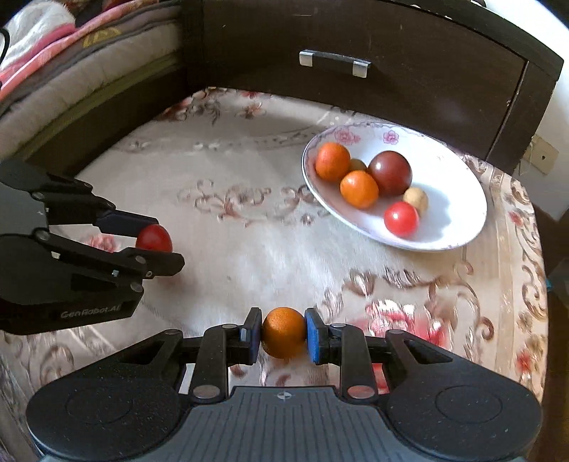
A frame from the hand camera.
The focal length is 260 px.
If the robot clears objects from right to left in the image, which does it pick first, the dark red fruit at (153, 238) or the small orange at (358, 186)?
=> the small orange
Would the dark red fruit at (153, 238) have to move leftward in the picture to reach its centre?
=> no
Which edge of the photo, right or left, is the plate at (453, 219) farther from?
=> left
